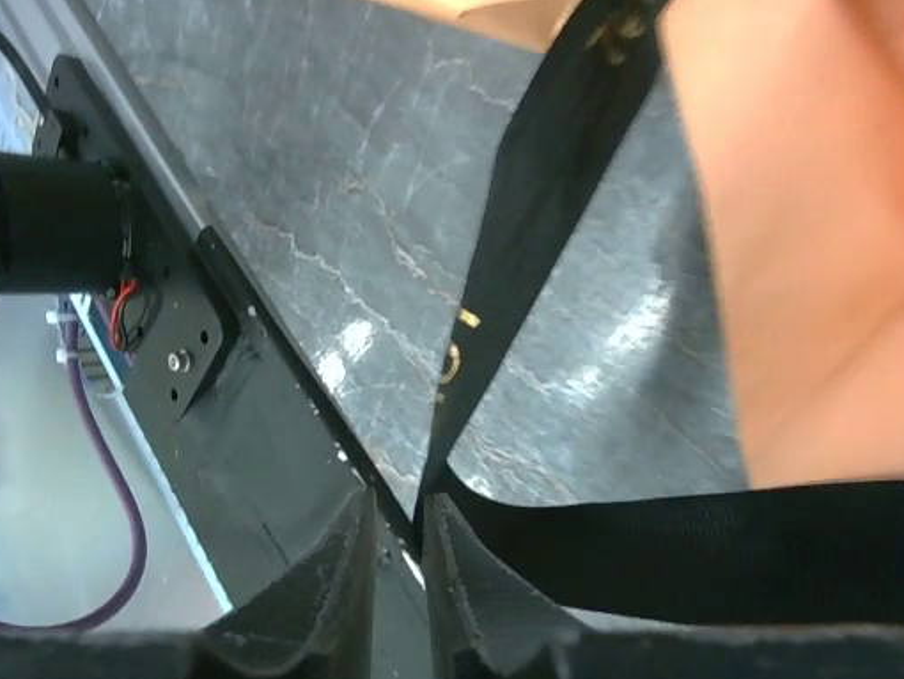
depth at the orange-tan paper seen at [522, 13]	17.7 centimeters.
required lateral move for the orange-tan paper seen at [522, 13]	Right.
